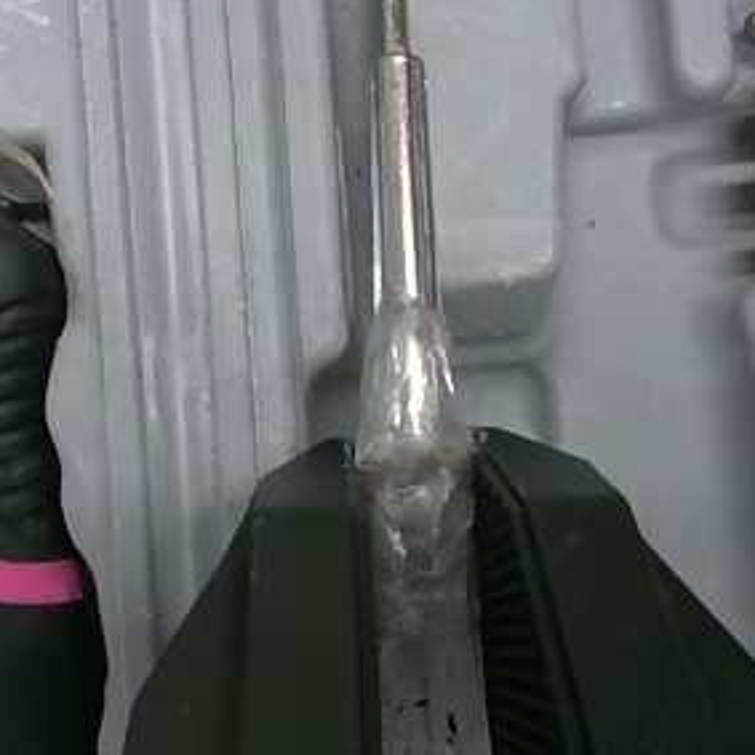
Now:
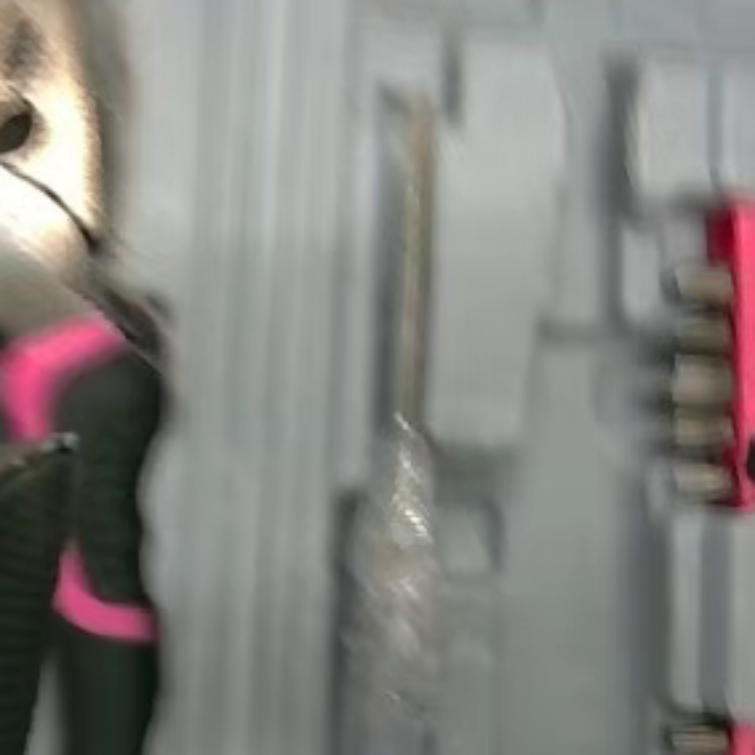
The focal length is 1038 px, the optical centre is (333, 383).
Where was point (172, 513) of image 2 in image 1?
[80, 426]
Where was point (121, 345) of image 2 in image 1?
out of view
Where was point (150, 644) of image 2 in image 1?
[82, 608]
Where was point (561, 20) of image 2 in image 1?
out of view
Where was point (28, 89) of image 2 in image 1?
out of view
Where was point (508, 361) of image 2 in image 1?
[527, 163]
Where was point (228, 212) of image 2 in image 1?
[116, 14]
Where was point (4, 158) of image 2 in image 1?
out of view
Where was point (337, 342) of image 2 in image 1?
[283, 167]
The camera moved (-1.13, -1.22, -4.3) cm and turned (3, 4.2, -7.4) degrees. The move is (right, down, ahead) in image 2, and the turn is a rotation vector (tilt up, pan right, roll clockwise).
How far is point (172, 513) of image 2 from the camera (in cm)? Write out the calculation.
Same point in image 1: (80, 426)
Lens distortion: small
Without the rotation = (80, 426) rotated by (-3, -4.2, 7.4) degrees = (-10, 443)
Shift in x = -10 − 172 = -182 px
Pixels from centre = -10 − 333 = -343 px
Depth = (focal length × move right − pixels from centre × move ahead) ÷ shift = (1038 × (-1.13) − (-343) × (-4.3)) ÷ (-182) = (-1172.94 − 1474.9) ÷ (-182) = -2647.84 ÷ (-182) = 14.5 cm
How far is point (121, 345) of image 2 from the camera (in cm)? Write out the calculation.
Same point in image 1: out of view, so can't triangulate
Estimated depth ≈ 14.9 cm
